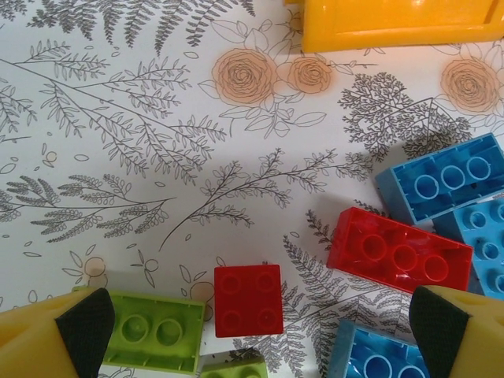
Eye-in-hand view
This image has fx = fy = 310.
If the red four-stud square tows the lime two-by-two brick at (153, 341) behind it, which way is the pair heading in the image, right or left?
right
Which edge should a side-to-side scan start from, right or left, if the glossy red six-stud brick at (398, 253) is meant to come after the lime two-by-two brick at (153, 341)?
left
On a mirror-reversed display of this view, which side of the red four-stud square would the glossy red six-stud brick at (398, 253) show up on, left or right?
left
